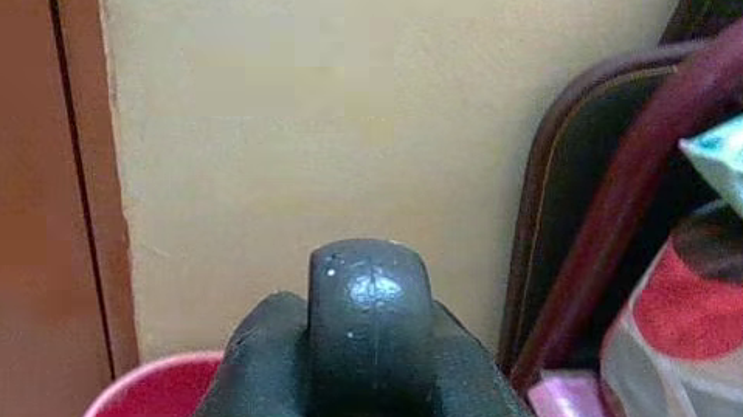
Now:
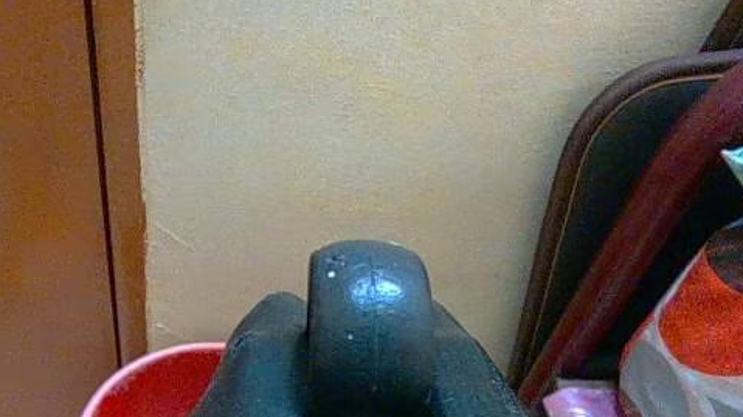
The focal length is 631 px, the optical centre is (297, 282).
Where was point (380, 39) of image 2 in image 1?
[346, 49]
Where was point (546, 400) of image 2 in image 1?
[531, 392]
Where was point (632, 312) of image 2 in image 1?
[608, 301]
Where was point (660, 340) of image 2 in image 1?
[635, 328]
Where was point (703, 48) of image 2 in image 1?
[660, 41]
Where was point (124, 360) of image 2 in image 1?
[117, 375]
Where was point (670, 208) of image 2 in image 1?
[637, 199]
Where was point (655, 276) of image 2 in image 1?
[628, 266]
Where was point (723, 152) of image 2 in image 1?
[681, 142]
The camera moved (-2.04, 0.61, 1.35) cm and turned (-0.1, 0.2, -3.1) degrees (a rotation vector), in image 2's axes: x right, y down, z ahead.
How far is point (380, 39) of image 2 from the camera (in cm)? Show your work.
Match in image 1: (346, 49)
Lens distortion: small
With the camera's turn undone = (346, 49) rotated by (0.1, -0.2, 3.1) degrees = (356, 51)
Shift in x = 356 - 380 = -24 px
Pixels from centre = 356 - 297 = 59 px
Depth = (focal length × move right - pixels from centre × move ahead) / shift = (631 × (-2.04) - 59 × 1.35) / (-24) = (-1287.24 - 79.65) / (-24) = -1366.89 / (-24) = 57.0 cm
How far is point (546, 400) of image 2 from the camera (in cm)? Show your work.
Match in image 1: (531, 392)
Lens distortion: small
With the camera's turn undone = (531, 392) rotated by (0.1, -0.2, 3.1) degrees = (522, 403)
Shift in x = 522 - 546 = -24 px
Pixels from centre = 522 - 297 = 225 px
Depth = (focal length × move right - pixels from centre × move ahead) / shift = (631 × (-2.04) - 225 × 1.35) / (-24) = (-1287.24 - 303.75) / (-24) = -1590.99 / (-24) = 66.3 cm
